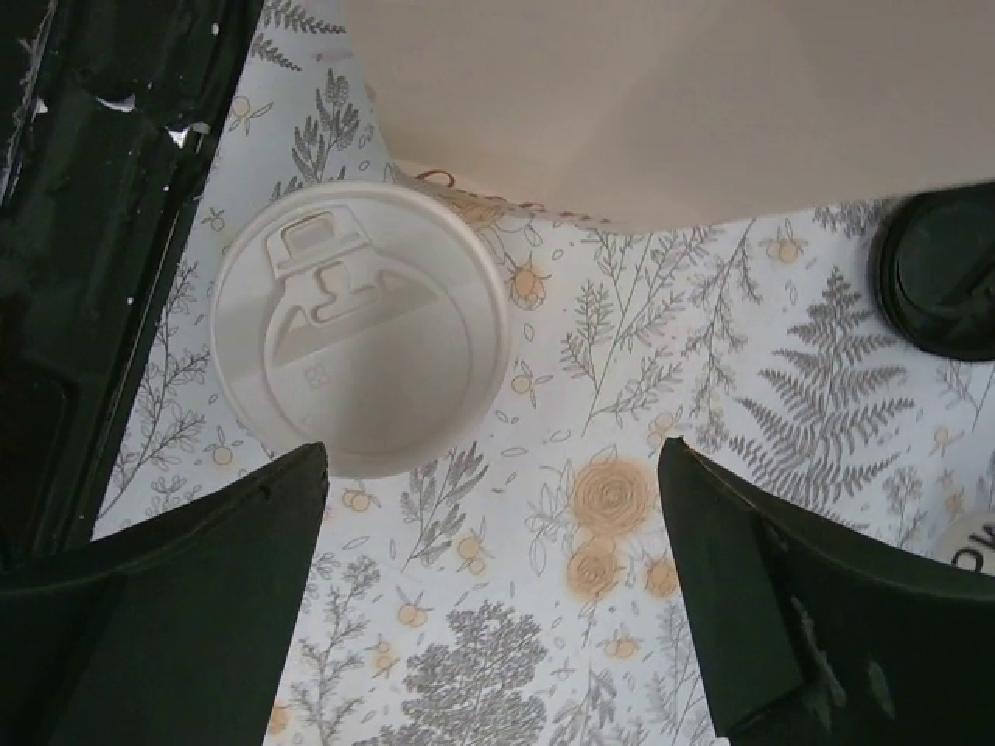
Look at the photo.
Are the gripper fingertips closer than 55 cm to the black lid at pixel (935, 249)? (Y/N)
Y
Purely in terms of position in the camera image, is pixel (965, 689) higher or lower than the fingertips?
lower
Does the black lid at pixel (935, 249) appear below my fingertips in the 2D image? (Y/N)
N
